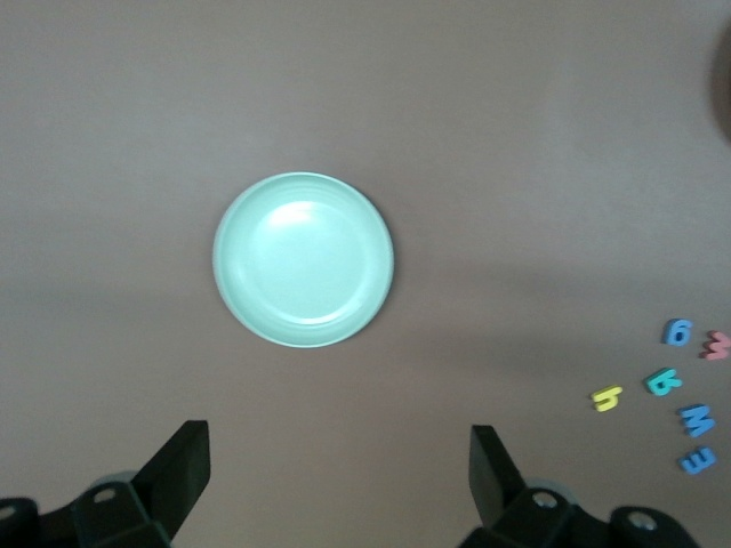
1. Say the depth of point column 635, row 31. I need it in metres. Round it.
Approx. 0.48 metres
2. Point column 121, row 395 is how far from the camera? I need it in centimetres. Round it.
Approx. 55 centimetres
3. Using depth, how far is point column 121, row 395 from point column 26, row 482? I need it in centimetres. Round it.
Approx. 18 centimetres
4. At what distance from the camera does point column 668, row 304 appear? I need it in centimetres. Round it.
Approx. 53 centimetres
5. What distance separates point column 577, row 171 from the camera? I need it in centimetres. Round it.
Approx. 51 centimetres
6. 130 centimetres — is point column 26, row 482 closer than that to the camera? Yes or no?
Yes
